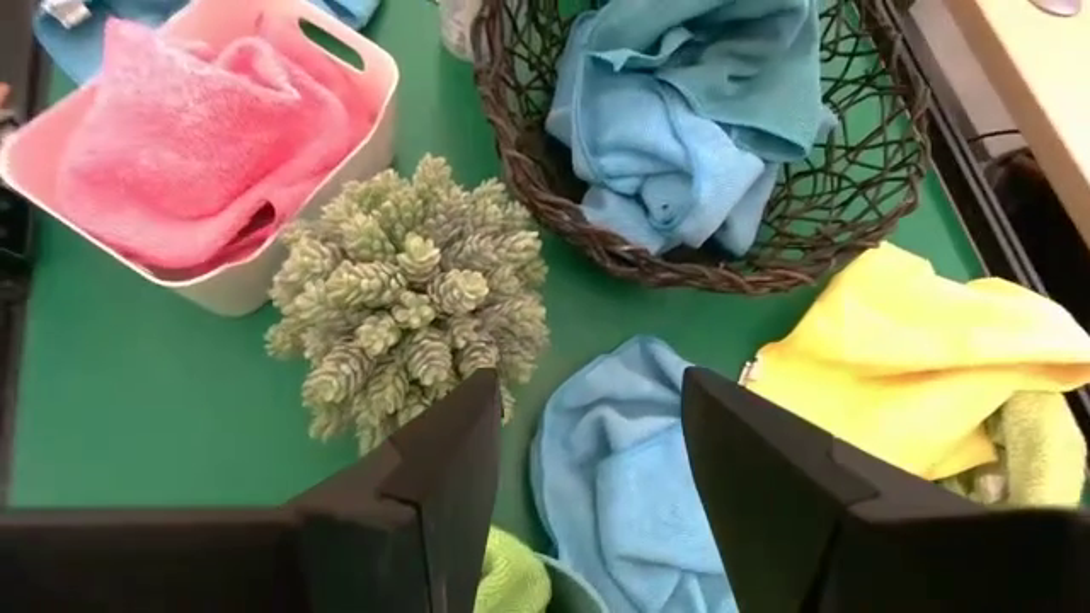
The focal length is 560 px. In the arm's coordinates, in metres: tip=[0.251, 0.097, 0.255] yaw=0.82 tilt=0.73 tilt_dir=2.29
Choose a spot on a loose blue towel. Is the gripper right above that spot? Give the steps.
Loose blue towel: pixel (622, 460)
Spot straight below the gripper: (523, 480)
Gap right in the image ~ 0.058 m
Gap up in the image ~ 0.011 m
Image right, in the arm's axes = (cos(yaw), sin(yaw)) = (cos(0.82), sin(0.82)) = (0.682, 0.731)
Image up, in the arm's axes = (-sin(yaw), cos(yaw)) = (-0.731, 0.682)
Move = gap right * image right + gap up * image up = 0.058 * (0.682, 0.731) + 0.011 * (-0.731, 0.682) = (0.032, 0.050) m
Goal = tip + move = (0.251, 0.097) + (0.032, 0.050) = (0.283, 0.147) m
Length of the move = sqrt(0.032**2 + 0.050**2) = 0.059 m
Lined up (within 0.02 m)? 0.059 >= 0.02, so no
